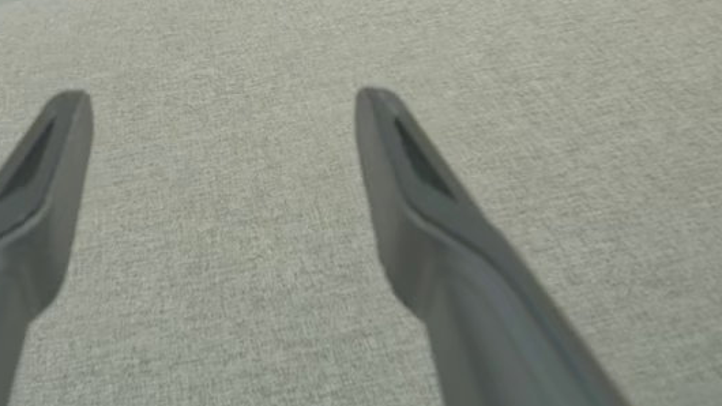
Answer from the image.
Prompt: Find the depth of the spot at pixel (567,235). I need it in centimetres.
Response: 24.0 cm

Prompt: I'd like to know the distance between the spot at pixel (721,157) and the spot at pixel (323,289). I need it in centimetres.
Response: 14.8 cm

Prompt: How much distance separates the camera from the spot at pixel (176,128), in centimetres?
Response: 27.1 cm

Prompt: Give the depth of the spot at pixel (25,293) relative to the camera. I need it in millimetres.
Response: 76 mm

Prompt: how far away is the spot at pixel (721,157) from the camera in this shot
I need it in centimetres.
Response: 26.4 cm

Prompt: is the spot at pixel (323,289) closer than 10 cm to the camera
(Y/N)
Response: N

